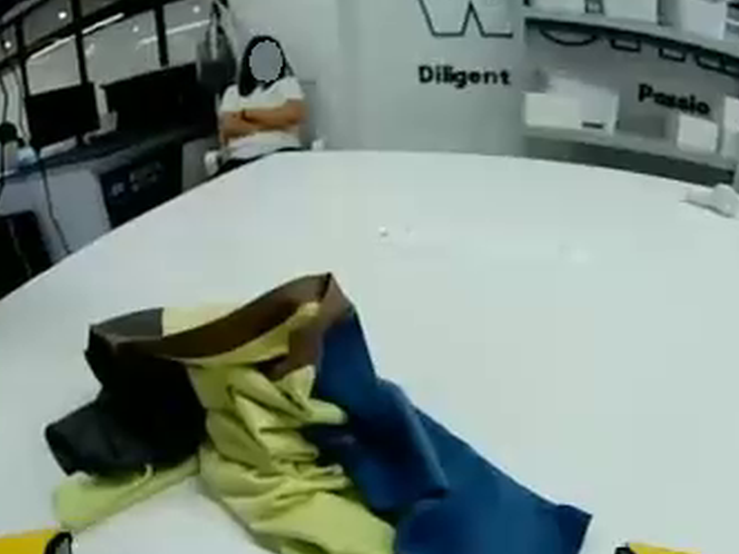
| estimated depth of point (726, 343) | 35 cm |
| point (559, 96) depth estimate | 193 cm |
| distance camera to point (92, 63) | 346 cm |
